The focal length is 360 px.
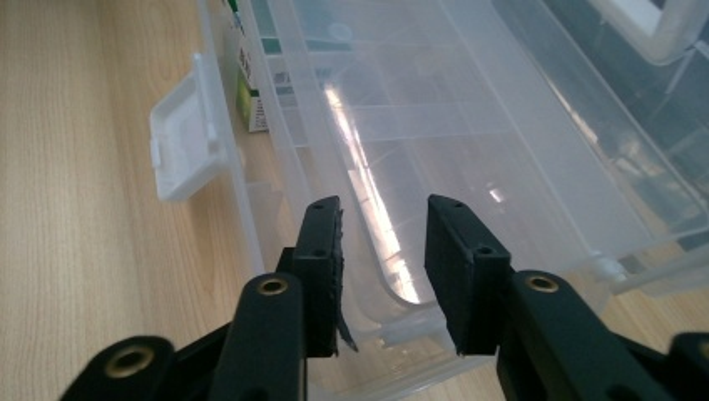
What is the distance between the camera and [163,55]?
12.48 inches

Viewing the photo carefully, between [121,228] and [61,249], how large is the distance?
33 mm

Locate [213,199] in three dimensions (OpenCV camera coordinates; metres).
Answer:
(-0.101, -0.001, 0.262)

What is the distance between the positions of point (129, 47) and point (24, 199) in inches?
6.22

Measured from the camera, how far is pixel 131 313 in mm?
209

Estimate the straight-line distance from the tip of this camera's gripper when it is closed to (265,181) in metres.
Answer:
0.185

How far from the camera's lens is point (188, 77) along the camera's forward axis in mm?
204

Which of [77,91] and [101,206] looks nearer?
[101,206]

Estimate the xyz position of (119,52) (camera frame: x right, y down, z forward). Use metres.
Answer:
(-0.197, -0.126, 0.304)

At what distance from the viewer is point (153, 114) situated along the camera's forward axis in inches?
8.69

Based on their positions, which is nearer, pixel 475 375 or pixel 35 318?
pixel 35 318

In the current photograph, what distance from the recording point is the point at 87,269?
0.214 metres

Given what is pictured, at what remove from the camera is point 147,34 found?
1.065ft

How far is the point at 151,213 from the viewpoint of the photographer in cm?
24.3

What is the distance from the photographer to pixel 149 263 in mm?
226

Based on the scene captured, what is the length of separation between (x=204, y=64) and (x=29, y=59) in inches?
7.34

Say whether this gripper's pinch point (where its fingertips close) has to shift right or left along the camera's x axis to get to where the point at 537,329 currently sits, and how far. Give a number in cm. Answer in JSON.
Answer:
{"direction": "right", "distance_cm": 2.2}

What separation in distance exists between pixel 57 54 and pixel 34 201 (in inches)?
5.34

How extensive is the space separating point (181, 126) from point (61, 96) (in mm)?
136

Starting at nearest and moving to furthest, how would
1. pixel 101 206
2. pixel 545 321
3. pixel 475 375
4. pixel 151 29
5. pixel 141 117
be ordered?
pixel 545 321 → pixel 101 206 → pixel 475 375 → pixel 141 117 → pixel 151 29

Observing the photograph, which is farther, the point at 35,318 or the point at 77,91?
the point at 77,91

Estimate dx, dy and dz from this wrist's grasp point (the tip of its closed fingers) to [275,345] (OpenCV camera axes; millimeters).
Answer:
(-21, 14, -55)

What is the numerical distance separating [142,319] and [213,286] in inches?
1.65

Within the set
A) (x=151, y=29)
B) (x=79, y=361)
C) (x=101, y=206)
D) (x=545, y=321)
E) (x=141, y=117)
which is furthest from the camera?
(x=151, y=29)

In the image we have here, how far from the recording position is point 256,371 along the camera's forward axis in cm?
5.2

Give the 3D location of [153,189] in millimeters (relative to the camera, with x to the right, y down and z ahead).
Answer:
(-139, -8, 252)

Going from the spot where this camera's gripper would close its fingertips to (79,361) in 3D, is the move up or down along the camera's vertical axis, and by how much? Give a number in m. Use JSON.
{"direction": "down", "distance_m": 0.077}
